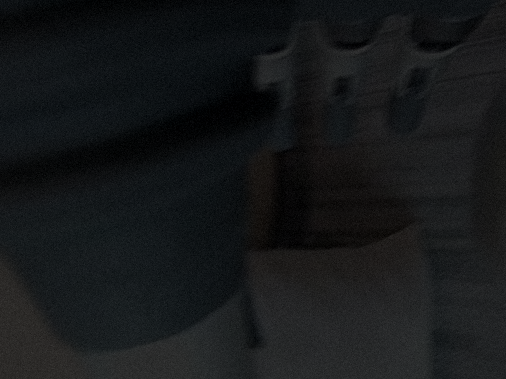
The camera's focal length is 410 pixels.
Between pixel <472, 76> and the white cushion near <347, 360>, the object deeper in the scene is pixel <472, 76>.
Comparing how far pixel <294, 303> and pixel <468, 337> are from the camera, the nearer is pixel <294, 303>.
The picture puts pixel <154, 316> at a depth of 0.066 m.
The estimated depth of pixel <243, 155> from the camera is 0.065 m.
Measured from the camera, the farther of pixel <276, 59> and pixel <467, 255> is pixel <467, 255>.
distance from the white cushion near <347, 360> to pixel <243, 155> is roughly 0.448 m
